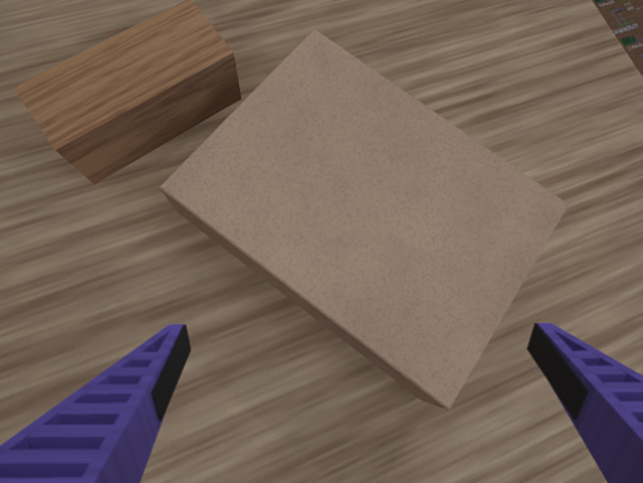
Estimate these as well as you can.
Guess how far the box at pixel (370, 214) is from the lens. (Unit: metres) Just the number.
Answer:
0.176
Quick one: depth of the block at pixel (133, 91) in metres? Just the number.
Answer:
0.180
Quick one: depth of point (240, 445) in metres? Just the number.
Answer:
0.178
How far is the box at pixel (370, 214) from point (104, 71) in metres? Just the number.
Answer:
0.138
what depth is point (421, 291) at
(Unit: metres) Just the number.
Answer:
0.169
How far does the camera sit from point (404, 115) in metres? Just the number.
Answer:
0.192
